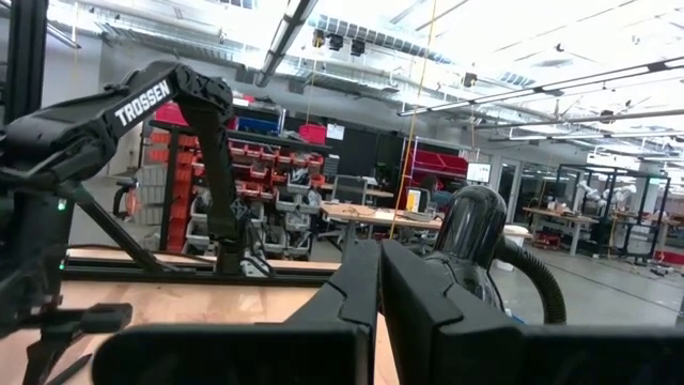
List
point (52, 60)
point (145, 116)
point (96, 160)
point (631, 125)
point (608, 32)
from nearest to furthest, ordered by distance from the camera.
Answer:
point (96, 160) < point (145, 116) < point (608, 32) < point (52, 60) < point (631, 125)

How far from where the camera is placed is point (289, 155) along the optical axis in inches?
95.37

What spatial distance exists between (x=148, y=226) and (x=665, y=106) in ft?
21.101

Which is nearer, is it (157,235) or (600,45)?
(157,235)

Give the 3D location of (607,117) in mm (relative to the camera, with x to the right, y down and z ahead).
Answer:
(3777, -1103, 4892)

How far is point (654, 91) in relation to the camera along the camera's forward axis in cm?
465.7

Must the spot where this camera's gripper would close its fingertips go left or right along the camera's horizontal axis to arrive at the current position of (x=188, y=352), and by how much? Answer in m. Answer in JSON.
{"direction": "left", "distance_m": 0.026}

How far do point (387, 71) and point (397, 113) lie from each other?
0.615 meters

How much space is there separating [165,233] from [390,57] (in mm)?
3771

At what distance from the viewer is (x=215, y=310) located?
0.583 meters

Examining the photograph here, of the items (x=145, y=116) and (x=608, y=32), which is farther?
(x=608, y=32)

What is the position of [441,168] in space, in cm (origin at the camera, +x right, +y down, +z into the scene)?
(119.1, -31.2, 418.1)

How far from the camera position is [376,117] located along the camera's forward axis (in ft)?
16.469

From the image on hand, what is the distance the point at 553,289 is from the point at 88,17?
5768 mm

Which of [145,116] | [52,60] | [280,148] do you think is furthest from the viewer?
[52,60]

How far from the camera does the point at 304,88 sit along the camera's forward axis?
4.955 m

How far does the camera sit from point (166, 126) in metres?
2.414

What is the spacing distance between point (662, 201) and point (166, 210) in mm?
6021

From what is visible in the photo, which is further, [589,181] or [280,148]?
[589,181]

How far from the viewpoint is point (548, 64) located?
452.4cm

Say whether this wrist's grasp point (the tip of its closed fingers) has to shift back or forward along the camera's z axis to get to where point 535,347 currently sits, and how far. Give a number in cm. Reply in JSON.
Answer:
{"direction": "back", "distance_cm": 7.5}

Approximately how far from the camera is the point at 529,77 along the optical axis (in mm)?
4802

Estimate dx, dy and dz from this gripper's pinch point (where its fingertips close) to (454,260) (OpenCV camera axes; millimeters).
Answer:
(96, 45, 221)

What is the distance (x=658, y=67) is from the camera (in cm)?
384.7

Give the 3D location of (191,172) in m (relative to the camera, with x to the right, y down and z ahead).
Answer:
(-1.060, -0.151, 2.411)

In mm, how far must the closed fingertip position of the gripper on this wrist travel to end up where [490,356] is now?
70

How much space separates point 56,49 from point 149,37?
106.2 cm
